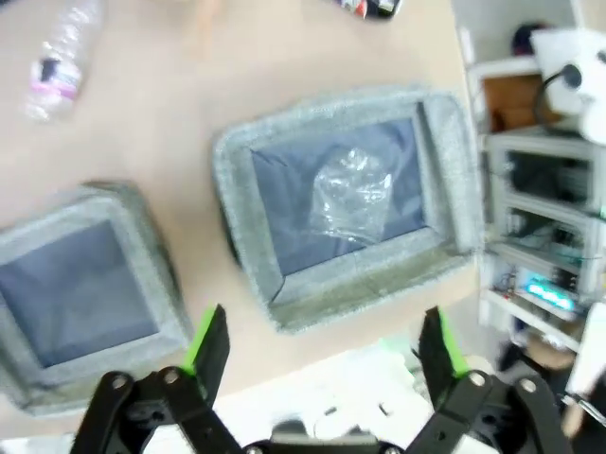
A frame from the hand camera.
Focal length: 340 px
[INFO] the point at (133, 61) depth (from camera): 304 mm
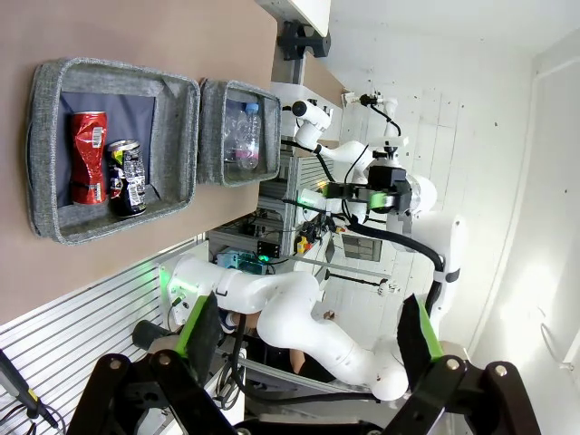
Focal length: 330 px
[INFO] the point at (551, 237) depth (from camera): 2161 mm
